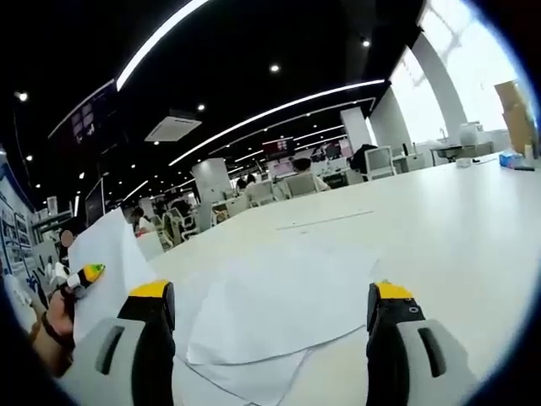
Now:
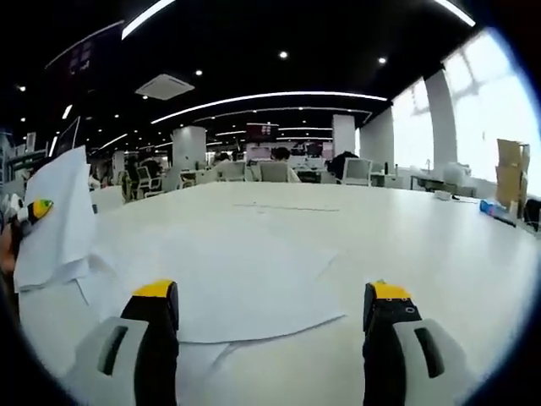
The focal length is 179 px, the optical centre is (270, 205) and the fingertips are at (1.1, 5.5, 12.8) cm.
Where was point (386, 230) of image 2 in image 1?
[417, 220]
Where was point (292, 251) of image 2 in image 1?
[337, 263]
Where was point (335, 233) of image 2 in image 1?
[372, 237]
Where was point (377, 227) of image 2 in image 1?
[408, 219]
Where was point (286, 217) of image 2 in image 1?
[325, 231]
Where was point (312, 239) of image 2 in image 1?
[352, 248]
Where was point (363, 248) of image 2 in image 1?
[399, 244]
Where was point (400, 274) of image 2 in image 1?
[440, 262]
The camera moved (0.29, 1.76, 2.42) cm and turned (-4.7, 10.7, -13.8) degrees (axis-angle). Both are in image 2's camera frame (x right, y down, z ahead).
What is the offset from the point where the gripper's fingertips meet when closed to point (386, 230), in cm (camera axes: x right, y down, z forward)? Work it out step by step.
Match in image 1: (417, 220)
Lens distortion: too large to triangulate
Depth ≈ 28.7 cm
Right of the camera ≈ 22.1 cm
Down from the camera ≈ 4.7 cm
Offset = (right, down, depth) − fingertips = (22.1, 4.7, 28.7) − (1.1, 5.5, 12.8) = (21.0, -0.8, 15.9) cm
Between the fingers? no
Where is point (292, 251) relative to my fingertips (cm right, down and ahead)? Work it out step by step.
Match in image 1: (337, 263)
Lens distortion: small
Without the rotation = (337, 263) rotated by (4.7, -10.7, 13.8) degrees = (287, 255)
Disparity in x = 287 − 292 = -5 px, too small to triangulate
Depth ≈ 22.8 cm
Right of the camera ≈ 2.9 cm
Down from the camera ≈ 6.0 cm
Offset = (right, down, depth) − fingertips = (2.9, 6.0, 22.8) − (1.1, 5.5, 12.8) = (1.8, 0.5, 10.0) cm
Between the fingers? no
